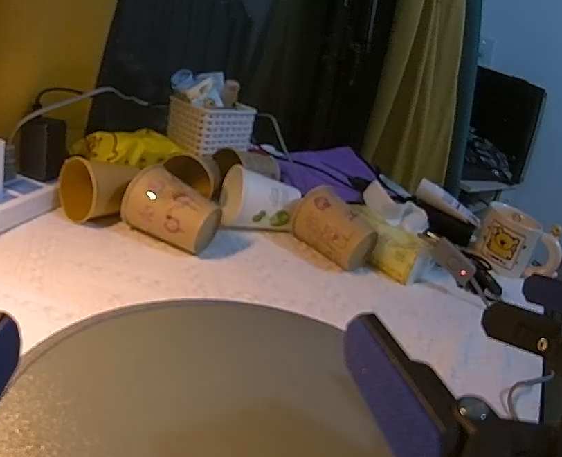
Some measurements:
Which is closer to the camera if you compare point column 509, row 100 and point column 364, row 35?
Point column 364, row 35.
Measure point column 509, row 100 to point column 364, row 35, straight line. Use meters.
1.01 m.
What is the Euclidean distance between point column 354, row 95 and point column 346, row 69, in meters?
0.08 m.
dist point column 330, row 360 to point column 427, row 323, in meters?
0.16 m.
